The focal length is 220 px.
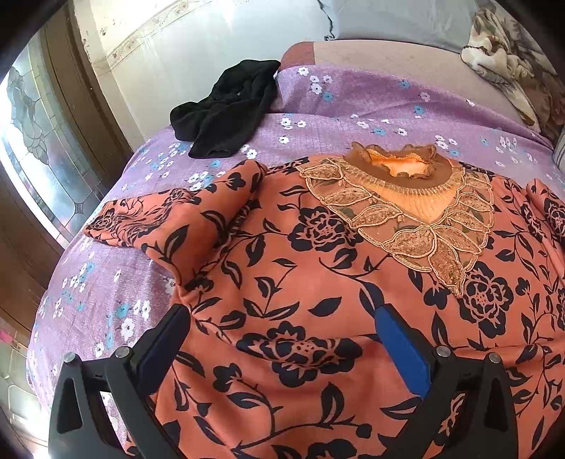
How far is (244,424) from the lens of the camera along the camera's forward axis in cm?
9.1

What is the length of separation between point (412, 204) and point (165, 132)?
0.73 m

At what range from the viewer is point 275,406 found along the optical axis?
99 millimetres

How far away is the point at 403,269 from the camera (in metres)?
0.15

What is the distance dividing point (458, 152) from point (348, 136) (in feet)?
0.67

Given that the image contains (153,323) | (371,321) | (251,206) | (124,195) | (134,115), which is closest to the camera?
(371,321)

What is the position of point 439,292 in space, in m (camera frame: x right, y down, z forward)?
(0.125, 0.039, 0.134)

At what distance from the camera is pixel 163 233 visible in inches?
6.42

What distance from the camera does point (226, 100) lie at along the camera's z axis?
17.51 inches

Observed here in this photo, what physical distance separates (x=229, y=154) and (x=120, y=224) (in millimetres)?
229

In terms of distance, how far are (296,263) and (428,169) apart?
8.72 inches

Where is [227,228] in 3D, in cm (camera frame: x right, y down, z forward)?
(-5.4, -1.4, 21.1)

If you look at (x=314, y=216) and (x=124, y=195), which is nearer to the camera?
(x=314, y=216)

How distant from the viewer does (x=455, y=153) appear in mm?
254

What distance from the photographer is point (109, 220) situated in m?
0.34

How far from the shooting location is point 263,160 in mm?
332

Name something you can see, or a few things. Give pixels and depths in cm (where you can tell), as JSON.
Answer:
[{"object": "purple flowered bedsheet", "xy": [353, 102], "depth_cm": 37.8}, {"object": "black garment", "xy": [226, 109], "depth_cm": 38.4}, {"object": "glass door", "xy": [42, 141]}]

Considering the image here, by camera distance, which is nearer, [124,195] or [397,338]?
[397,338]
